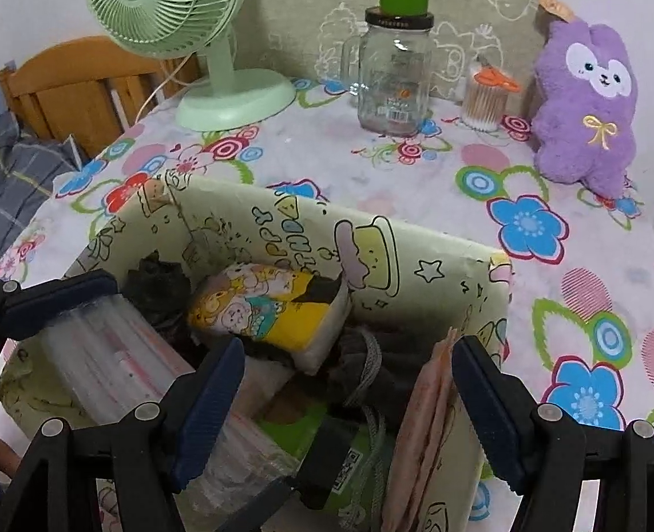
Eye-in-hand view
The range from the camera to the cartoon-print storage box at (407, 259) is 15.7 centimeters.
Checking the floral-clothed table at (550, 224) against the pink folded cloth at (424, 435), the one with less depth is the pink folded cloth.
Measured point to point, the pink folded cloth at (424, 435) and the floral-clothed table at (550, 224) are 26.1 centimeters apart.
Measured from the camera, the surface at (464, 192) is 31.2 centimeters away.
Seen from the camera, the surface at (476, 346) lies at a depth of 10.3 centimeters.
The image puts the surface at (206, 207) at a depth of 18.6 centimeters.
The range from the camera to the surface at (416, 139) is 37.2 centimeters.
